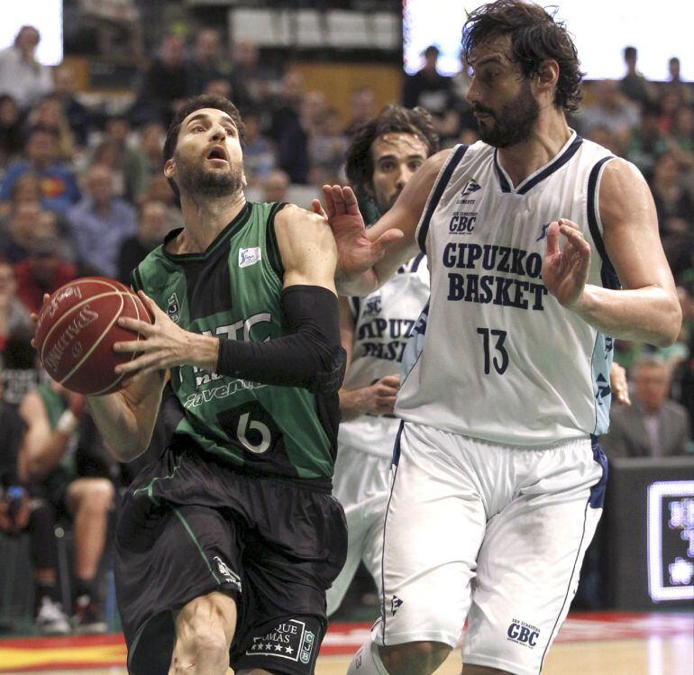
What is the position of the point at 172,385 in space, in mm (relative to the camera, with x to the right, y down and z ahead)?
(-549, 150, 3979)

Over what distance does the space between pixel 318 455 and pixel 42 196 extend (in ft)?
25.6

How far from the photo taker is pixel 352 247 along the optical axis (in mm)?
4152

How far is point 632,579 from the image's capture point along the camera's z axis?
27.9 feet

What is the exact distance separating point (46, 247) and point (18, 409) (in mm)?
1582

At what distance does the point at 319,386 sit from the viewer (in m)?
3.61

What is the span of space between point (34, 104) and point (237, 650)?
958cm

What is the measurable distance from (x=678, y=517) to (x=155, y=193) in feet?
17.3

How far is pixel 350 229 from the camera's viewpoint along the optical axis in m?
4.17

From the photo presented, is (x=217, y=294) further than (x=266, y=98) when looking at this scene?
No

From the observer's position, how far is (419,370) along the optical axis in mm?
4074

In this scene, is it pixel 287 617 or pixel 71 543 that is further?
pixel 71 543

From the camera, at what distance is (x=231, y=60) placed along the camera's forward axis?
49.0 ft

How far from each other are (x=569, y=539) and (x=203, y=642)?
3.87ft

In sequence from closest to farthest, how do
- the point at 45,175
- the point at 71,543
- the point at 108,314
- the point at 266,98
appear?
the point at 108,314, the point at 71,543, the point at 45,175, the point at 266,98

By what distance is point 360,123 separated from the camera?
5.88m

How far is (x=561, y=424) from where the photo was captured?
392cm

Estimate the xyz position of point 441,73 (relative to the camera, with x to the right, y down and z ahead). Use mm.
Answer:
(1114, -3124, 14945)

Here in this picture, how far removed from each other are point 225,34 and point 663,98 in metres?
5.41

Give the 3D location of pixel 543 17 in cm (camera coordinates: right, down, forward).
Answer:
(62, -101, 400)

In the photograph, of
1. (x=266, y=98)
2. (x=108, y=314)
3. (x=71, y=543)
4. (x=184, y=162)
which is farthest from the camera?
(x=266, y=98)

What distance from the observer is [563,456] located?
393 cm
